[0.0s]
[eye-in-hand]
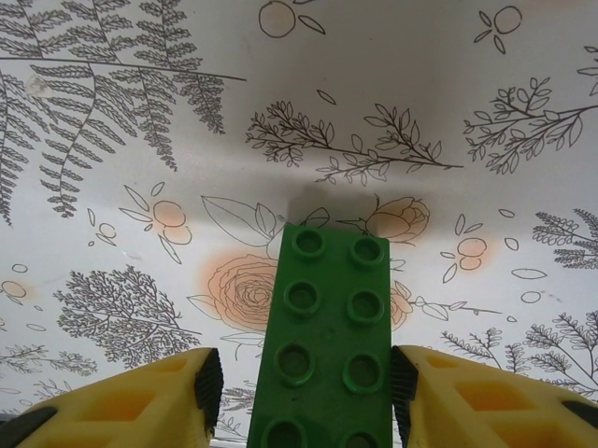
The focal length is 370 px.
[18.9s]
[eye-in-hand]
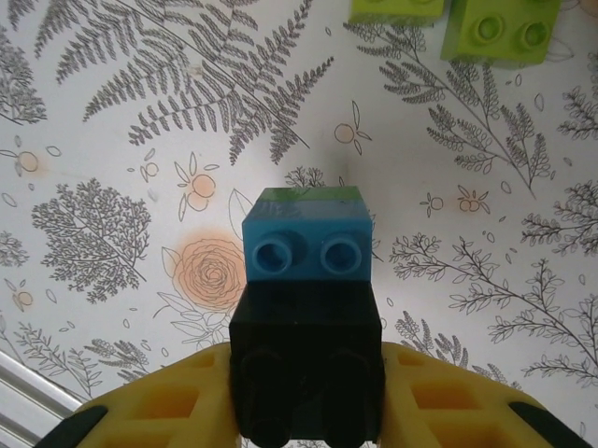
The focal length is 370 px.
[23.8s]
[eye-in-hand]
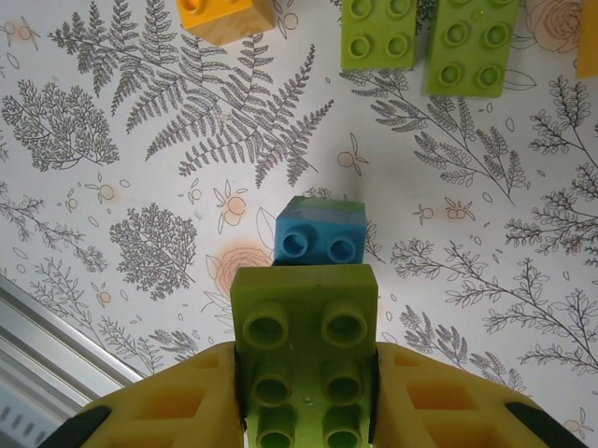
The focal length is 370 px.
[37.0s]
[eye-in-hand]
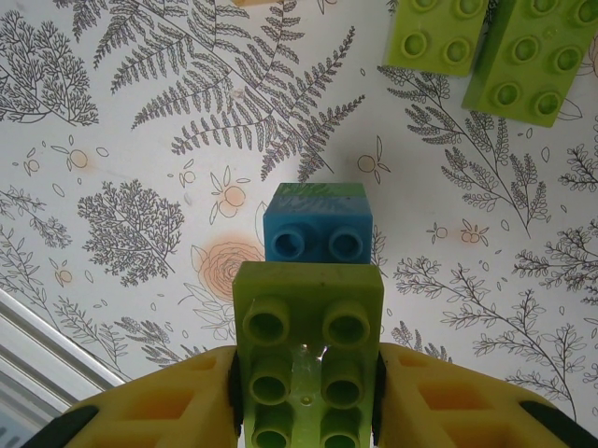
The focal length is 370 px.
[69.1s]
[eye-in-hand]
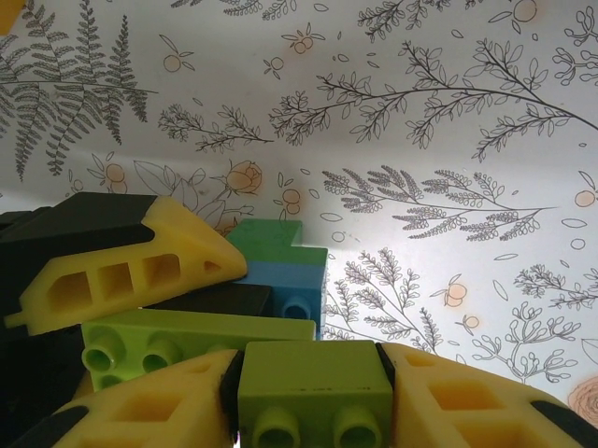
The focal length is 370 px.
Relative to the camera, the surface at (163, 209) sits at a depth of 115 mm.
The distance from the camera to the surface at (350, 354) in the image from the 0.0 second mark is 88 mm.
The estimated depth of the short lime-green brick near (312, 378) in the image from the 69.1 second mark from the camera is 78 mm.
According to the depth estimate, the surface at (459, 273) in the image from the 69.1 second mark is 189 mm from the camera.
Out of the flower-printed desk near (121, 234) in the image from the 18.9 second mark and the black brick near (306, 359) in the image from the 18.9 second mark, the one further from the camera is the flower-printed desk.
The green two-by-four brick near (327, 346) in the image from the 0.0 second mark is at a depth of 90 mm.
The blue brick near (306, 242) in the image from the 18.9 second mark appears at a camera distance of 87 mm.
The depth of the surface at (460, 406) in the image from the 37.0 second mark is 70 mm.
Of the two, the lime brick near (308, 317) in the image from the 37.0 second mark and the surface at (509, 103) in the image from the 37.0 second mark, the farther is the surface at (509, 103) in the image from the 37.0 second mark.
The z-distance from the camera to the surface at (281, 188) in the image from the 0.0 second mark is 109 mm.
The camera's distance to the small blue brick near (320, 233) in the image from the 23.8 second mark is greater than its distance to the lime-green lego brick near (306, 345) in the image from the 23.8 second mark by 24 mm.
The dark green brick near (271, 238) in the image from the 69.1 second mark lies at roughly 167 mm from the camera.
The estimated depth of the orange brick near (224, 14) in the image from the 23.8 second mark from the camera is 147 mm.
